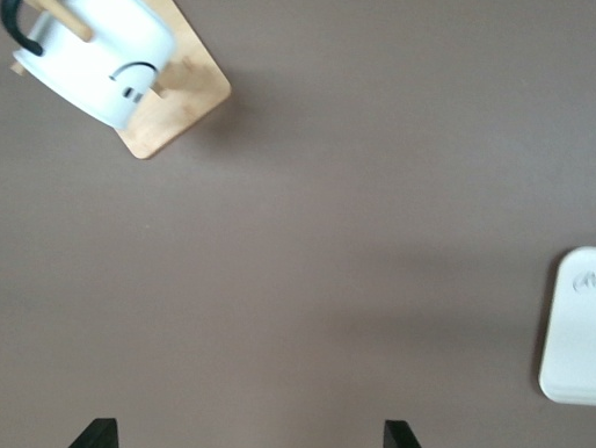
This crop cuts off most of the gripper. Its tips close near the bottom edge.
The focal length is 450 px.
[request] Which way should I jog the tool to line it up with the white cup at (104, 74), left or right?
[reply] left
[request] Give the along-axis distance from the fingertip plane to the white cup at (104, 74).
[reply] 18.4 centimeters
